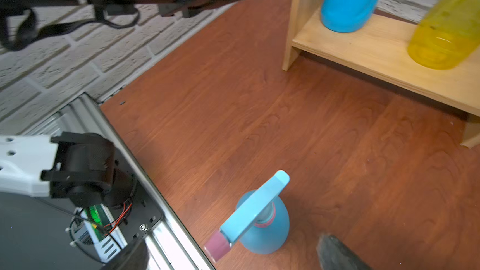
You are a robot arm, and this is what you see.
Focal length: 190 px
Determine the axial distance between the fingertips and the yellow trigger bottle. (Unit: cm)

About 26.2 cm

How much should the hand move in the plane normal to the approach direction to point right at the yellow trigger bottle? (Unit: cm)

33.0 cm to the right, 8.0 cm up

